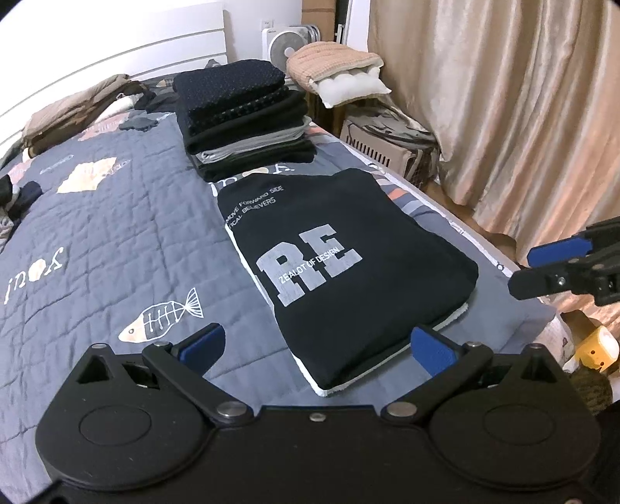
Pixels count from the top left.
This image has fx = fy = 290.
How far is the black sweatshirt near 348,264 from me, looking through this camera? Roughly is fine.
Answer:
34 cm
Estimate the distance from the camera to the spot at pixel 227,156. Roughly is fine.
Answer:
58 cm
Which one's further back, the spot at pixel 422,176 or the spot at pixel 522,335?
Answer:
the spot at pixel 422,176
